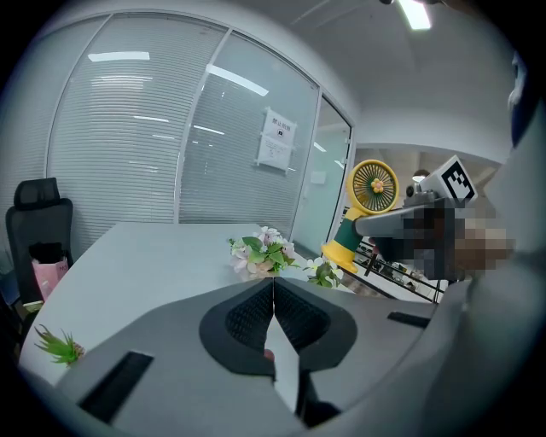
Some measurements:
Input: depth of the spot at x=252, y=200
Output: 1031 mm.
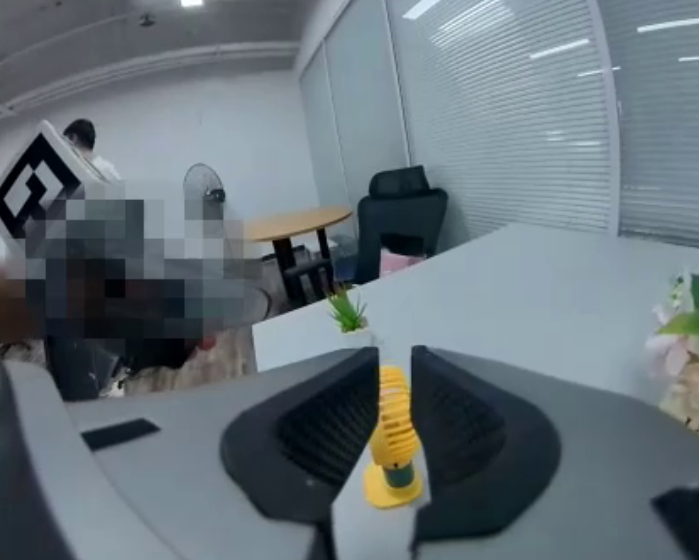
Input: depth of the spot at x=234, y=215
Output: 3107 mm.
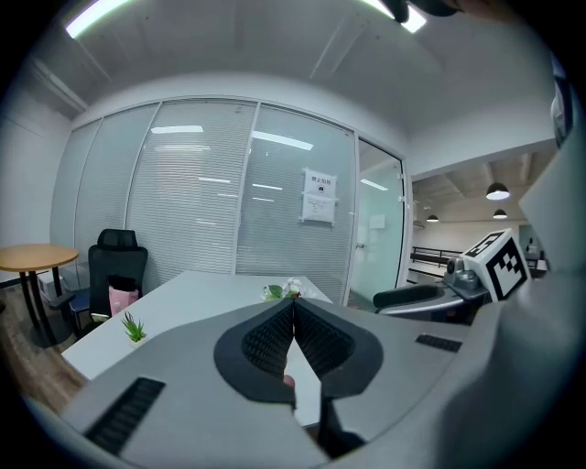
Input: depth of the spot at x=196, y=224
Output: 964 mm.
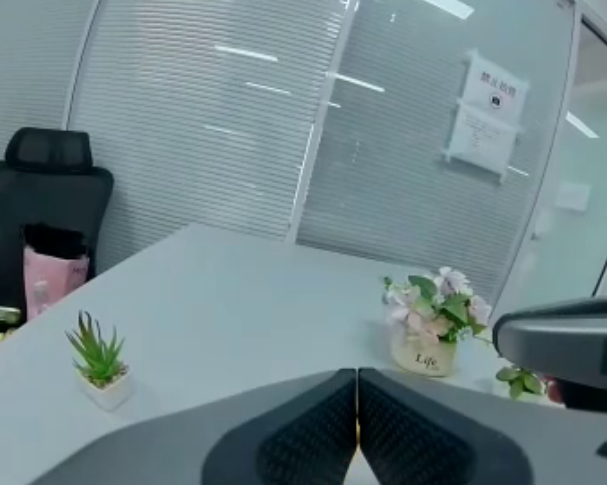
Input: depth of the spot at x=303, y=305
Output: 629 mm.
